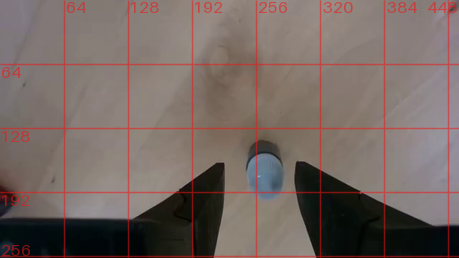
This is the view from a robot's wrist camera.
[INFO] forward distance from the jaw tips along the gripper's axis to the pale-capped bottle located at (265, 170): 6mm
